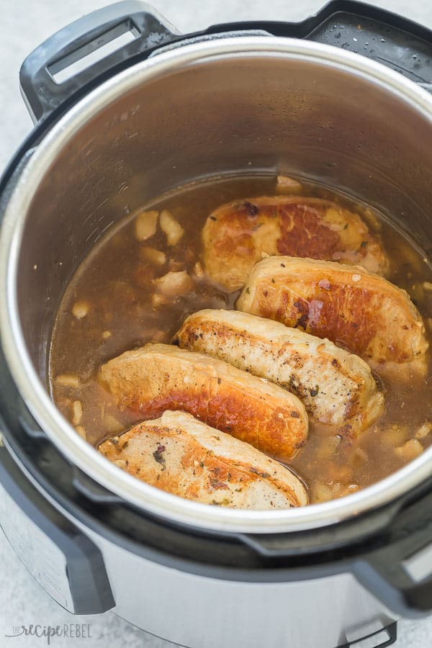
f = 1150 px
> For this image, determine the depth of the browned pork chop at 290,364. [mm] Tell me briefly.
The estimated depth of the browned pork chop at 290,364 from the camera is 608mm.
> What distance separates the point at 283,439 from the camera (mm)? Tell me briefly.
From the viewpoint of this photo, the point at 283,439 is 602mm away.
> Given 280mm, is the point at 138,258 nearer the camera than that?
No
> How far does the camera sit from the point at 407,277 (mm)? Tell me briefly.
From the lens, the point at 407,277 is about 679mm away.
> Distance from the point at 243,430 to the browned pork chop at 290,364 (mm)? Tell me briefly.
The distance separating the browned pork chop at 290,364 and the point at 243,430 is roughly 43mm.
